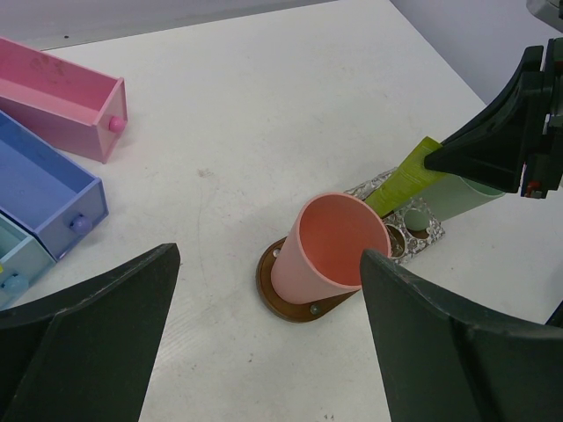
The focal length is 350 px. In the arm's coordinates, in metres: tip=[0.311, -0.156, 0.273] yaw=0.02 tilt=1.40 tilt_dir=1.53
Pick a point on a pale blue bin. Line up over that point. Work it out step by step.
Pale blue bin: at (24, 259)
Where the gripper would land: (204, 342)
Gap right in the image ≈ -0.168 m
Gap up in the image ≈ 0.049 m
Image right, in the arm's axes = (cos(yaw), sin(yaw)) = (cos(0.02), sin(0.02)) = (1.000, 0.020)
Image up, in the arm's axes = (-sin(yaw), cos(yaw)) = (-0.020, 1.000)
Move = gap right · image right + gap up · image up = -0.168 · (1.000, 0.020) + 0.049 · (-0.020, 1.000) = (-0.169, 0.046) m
New position = tip + move = (0.311, -0.156) + (-0.169, 0.046) = (0.142, -0.110) m
Length of the move = √((-0.169)² + 0.046²) = 0.175 m
Lined up to begin with (within 0.02 m)? 0.175 ≥ 0.02, so no
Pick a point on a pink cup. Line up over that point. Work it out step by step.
Pink cup: at (353, 232)
Where the gripper would land: (204, 342)
Gap right in the image ≈ 0.120 m
Gap up in the image ≈ 0.091 m
Image right, in the arm's axes = (cos(yaw), sin(yaw)) = (cos(0.02), sin(0.02)) = (1.000, 0.020)
Image up, in the arm's axes = (-sin(yaw), cos(yaw)) = (-0.020, 1.000)
Move = gap right · image right + gap up · image up = 0.120 · (1.000, 0.020) + 0.091 · (-0.020, 1.000) = (0.118, 0.093) m
New position = tip + move = (0.311, -0.156) + (0.118, 0.093) = (0.429, -0.063) m
Length of the move = √(0.118² + 0.093²) = 0.150 m
Lined up to begin with (within 0.02 m)? 0.150 ≥ 0.02, so no
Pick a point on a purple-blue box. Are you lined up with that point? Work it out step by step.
Purple-blue box: at (49, 195)
Where the gripper would land: (204, 342)
Gap right in the image ≈ -0.187 m
Gap up in the image ≈ 0.141 m
Image right, in the arm's axes = (cos(yaw), sin(yaw)) = (cos(0.02), sin(0.02)) = (1.000, 0.020)
Image up, in the arm's axes = (-sin(yaw), cos(yaw)) = (-0.020, 1.000)
Move = gap right · image right + gap up · image up = -0.187 · (1.000, 0.020) + 0.141 · (-0.020, 1.000) = (-0.190, 0.137) m
New position = tip + move = (0.311, -0.156) + (-0.190, 0.137) = (0.121, -0.019) m
Length of the move = √((-0.190)² + 0.137²) = 0.234 m
Lined up (within 0.02 m)? 0.234 ≥ 0.02, so no
